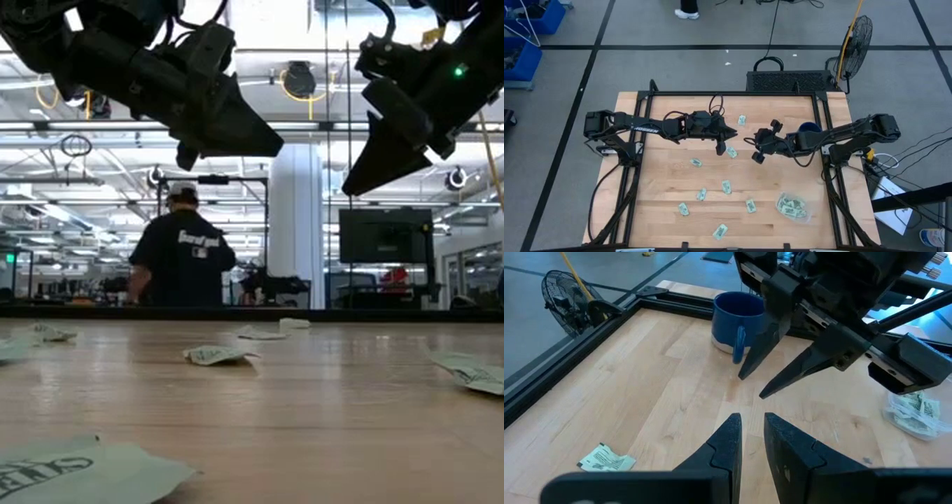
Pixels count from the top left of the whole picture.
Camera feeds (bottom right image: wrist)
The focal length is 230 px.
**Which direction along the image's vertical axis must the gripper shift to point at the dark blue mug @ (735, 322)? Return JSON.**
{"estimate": "up"}

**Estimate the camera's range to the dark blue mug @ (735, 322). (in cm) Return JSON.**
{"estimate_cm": 38.5}

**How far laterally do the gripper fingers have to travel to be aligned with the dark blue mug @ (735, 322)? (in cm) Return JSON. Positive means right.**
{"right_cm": -0.2}

